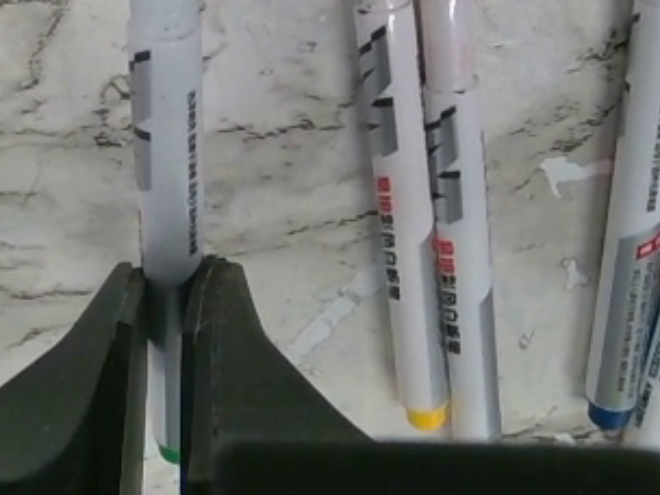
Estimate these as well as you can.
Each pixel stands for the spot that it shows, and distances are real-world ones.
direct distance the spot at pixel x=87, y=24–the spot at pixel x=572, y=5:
8.5 cm
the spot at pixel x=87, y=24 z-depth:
14.5 cm
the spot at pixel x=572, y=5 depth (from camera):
15.2 cm
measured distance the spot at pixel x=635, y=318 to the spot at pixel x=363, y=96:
7.3 cm
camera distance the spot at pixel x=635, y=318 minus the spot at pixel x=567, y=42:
2.6 cm
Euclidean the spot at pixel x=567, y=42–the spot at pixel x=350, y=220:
5.3 cm
